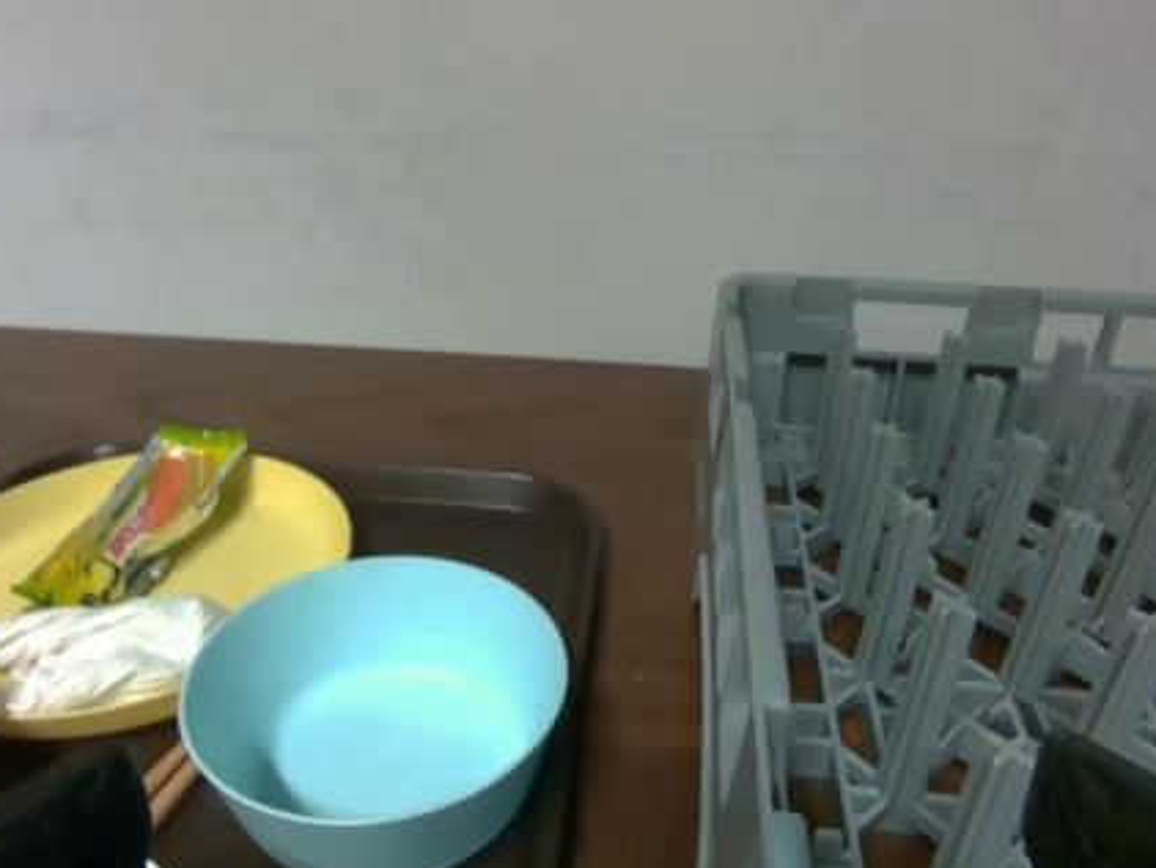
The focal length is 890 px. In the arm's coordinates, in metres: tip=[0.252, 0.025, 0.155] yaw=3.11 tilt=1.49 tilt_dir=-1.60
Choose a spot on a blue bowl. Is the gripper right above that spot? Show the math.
Blue bowl: at (377, 721)
Spot straight below the gripper: below the image
Error right in the image ≈ -0.070 m
Error up in the image ≈ 0.173 m
Image right, in the arm's axes = (cos(yaw), sin(yaw)) = (cos(3.11), sin(3.11)) = (-1.000, 0.032)
Image up, in the arm's axes = (-sin(yaw), cos(yaw)) = (-0.032, -1.000)
Move = error right × image right + error up × image up = -0.070 × (-1.000, 0.032) + 0.173 × (-0.032, -1.000) = (0.064, -0.175) m
Target = tip + move = (0.252, 0.025) + (0.064, -0.175) = (0.316, -0.150) m
Length of the move = √(0.064² + (-0.175)²) = 0.186 m
Lined up (within 0.02 m)? 0.186 ≥ 0.02, so no
